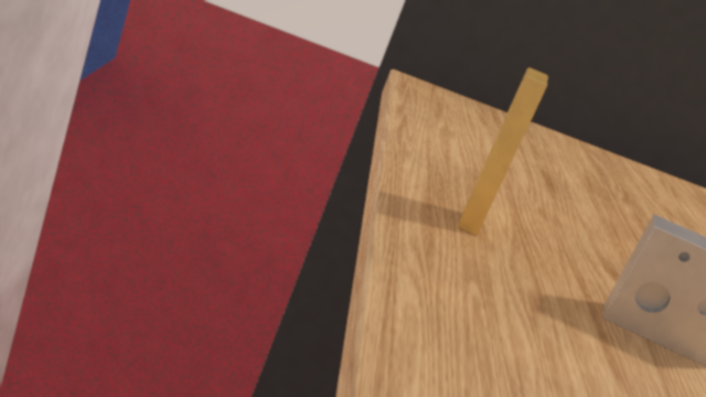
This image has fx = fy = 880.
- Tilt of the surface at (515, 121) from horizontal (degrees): 90
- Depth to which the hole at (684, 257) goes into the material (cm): 0.6
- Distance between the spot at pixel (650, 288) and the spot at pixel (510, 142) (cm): 12.4
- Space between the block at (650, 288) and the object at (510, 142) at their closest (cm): 9.2
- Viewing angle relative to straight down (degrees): 69
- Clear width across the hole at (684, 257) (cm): 0.6
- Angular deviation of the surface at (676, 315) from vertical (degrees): 0
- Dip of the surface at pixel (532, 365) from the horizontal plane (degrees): 0
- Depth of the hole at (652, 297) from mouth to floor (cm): 0.7
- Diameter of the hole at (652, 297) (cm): 2.0
